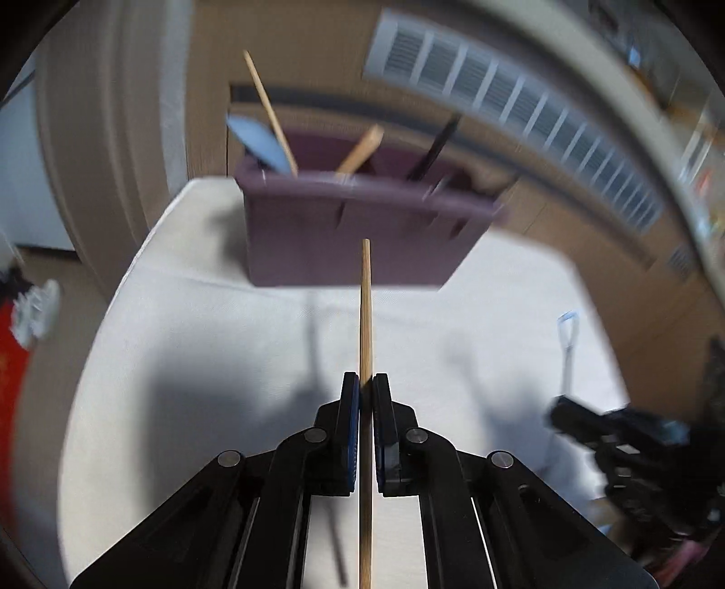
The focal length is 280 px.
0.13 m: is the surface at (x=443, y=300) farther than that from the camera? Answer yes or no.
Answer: yes
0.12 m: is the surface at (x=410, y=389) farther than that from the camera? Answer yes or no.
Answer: yes
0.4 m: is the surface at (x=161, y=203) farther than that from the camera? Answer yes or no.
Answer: no
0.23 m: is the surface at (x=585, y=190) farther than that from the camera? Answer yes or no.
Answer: yes
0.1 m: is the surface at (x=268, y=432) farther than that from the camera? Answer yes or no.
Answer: yes
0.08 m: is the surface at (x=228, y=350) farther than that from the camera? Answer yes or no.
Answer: yes
